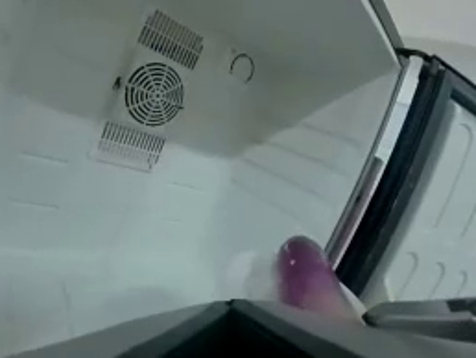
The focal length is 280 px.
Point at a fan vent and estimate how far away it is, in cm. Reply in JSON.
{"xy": [154, 93], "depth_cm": 35.4}
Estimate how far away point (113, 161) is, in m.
0.361
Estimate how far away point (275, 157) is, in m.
0.425
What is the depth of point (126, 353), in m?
0.070
